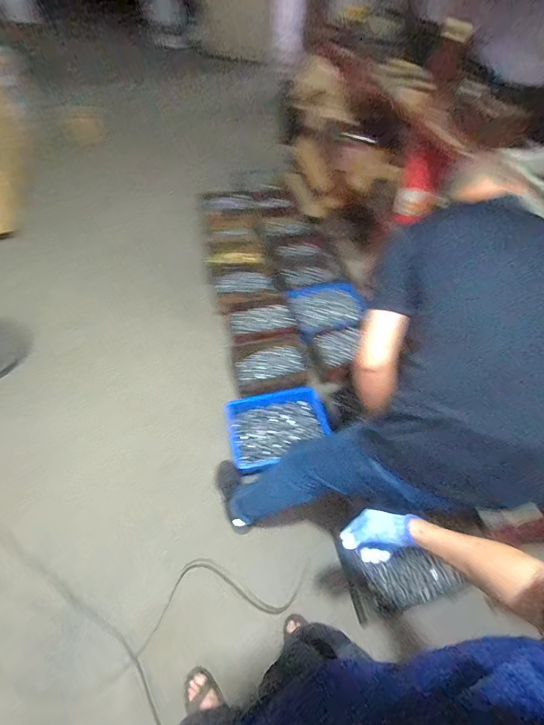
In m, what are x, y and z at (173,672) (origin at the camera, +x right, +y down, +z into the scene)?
(-0.318, 1.002, 1.102)

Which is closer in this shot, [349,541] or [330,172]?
[349,541]

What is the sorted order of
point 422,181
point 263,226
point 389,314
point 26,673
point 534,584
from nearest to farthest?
point 534,584
point 389,314
point 26,673
point 422,181
point 263,226

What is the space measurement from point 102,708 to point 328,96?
3.136m

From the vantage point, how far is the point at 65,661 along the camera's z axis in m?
1.095

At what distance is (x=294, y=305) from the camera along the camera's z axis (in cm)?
192.4

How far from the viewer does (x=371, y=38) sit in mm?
1848

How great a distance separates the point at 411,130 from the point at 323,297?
34.37 inches

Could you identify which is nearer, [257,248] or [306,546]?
[306,546]

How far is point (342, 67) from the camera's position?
6.864ft

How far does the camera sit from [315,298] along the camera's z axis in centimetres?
198.9

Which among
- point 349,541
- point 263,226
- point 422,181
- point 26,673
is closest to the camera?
point 349,541

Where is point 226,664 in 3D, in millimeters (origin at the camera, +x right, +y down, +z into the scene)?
(-151, 1007, 1138)

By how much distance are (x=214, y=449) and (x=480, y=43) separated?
2.018 m

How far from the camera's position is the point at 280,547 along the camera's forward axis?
4.393 ft

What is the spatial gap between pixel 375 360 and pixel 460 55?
145.0 cm

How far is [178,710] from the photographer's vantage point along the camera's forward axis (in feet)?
3.453

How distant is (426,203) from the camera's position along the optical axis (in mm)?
1507

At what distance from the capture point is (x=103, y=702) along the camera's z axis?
103.4 centimetres

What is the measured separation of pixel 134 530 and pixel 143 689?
0.465m

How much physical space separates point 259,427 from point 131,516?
24.06 inches

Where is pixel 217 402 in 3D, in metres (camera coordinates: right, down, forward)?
(-0.271, 0.200, 1.708)

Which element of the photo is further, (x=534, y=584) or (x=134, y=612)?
(x=134, y=612)
